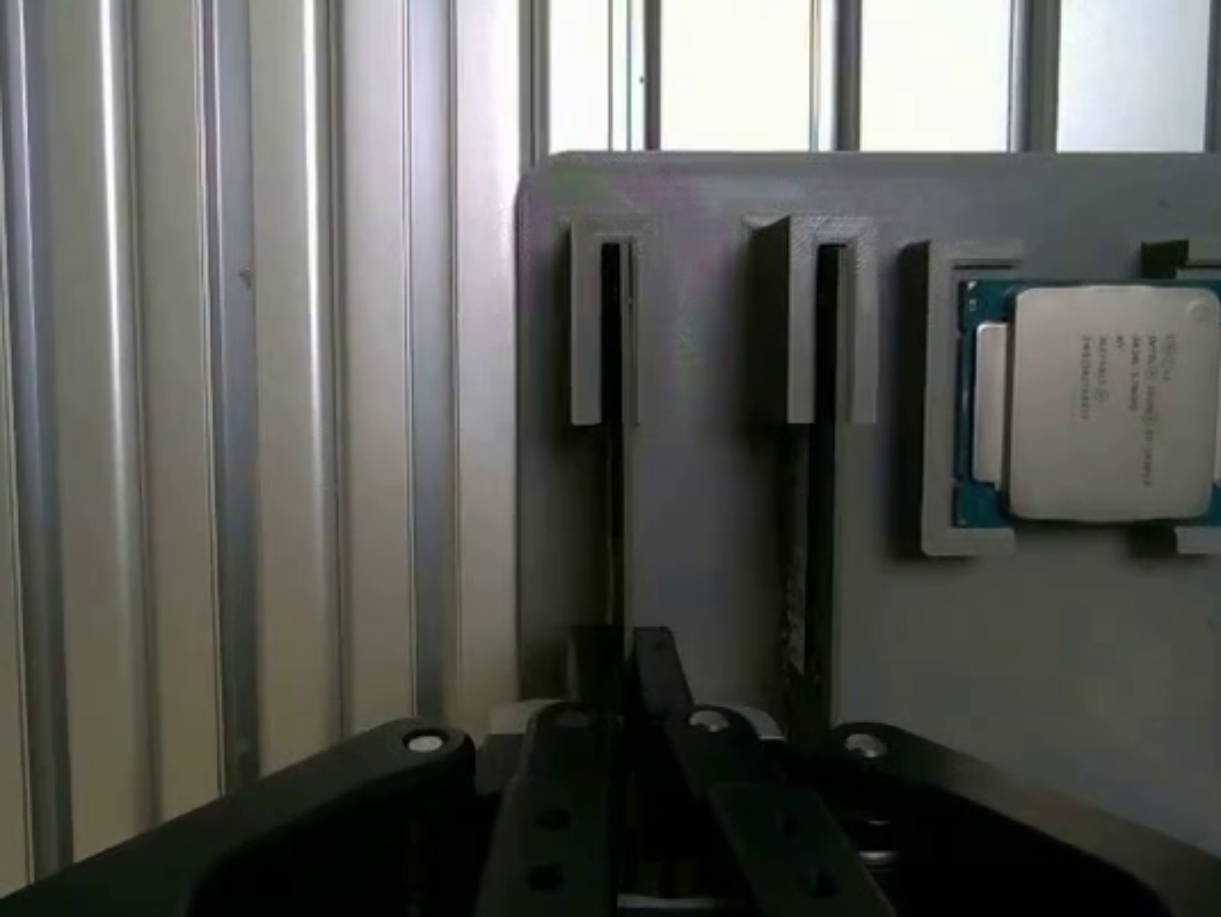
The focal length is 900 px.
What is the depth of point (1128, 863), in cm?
7.5
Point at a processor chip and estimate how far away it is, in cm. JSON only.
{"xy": [1114, 380], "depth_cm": 15.8}
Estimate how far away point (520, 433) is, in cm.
17.8
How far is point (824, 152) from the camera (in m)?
0.171
